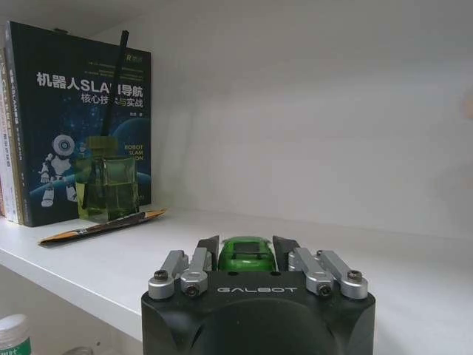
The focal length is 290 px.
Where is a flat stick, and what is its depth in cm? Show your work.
Position in the image: (103, 227)
Endpoints: (41, 244), (164, 211)
Span in pixels = sqrt((164 - 41)^2 + (244 - 211)^2) = 127 px
Real span: about 14.6 cm
Depth = focal length * real span / span in pixels = 290 * 14.6 / 127 = 33.3 cm
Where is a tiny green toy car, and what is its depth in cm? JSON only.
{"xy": [248, 254], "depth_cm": 20.0}
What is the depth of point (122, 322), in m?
0.180
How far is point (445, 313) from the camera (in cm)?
15.7
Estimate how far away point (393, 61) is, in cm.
28.1
